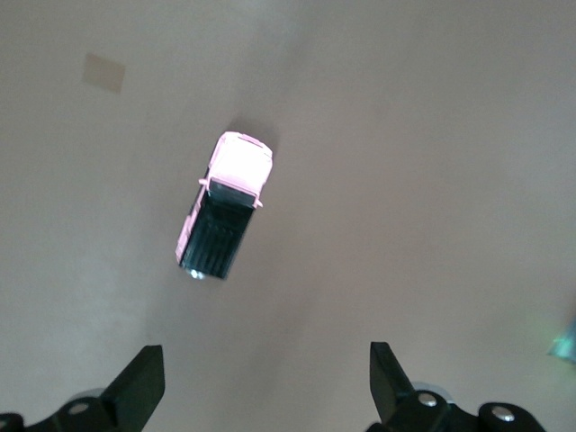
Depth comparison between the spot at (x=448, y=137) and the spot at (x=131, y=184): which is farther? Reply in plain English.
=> It's the spot at (x=448, y=137).
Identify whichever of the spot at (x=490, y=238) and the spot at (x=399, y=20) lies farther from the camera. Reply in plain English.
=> The spot at (x=490, y=238) sits farther back.
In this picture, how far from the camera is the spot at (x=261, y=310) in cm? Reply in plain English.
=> I'd say 37.1 cm.
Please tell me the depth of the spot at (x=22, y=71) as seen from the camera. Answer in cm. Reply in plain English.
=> Roughly 27.0 cm.
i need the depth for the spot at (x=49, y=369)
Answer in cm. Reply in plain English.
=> Somewhere near 34.2 cm.
